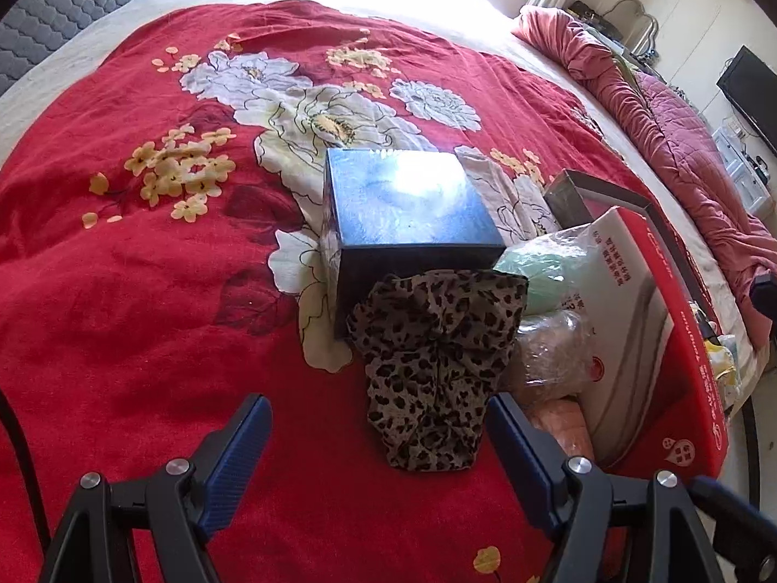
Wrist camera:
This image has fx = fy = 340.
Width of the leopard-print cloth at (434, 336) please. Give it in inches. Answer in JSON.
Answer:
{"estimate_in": 2.7}
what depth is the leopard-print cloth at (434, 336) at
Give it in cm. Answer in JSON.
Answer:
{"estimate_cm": 15.2}
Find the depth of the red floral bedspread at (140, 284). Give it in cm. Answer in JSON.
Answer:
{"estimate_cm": 14.4}
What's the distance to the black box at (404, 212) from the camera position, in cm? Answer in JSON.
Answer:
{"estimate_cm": 13.8}
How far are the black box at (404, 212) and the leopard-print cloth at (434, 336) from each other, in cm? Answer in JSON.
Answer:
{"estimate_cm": 5.7}
